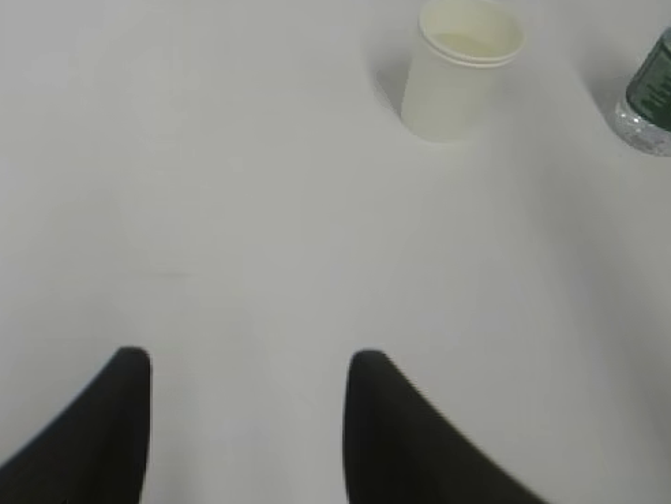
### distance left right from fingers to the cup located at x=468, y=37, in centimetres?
right: 15.2

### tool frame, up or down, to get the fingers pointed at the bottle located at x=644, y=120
down

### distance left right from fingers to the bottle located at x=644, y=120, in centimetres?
right: 27.2

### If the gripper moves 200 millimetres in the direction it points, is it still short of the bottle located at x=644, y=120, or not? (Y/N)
Y

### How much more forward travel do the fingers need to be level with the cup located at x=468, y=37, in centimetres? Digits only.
37.6

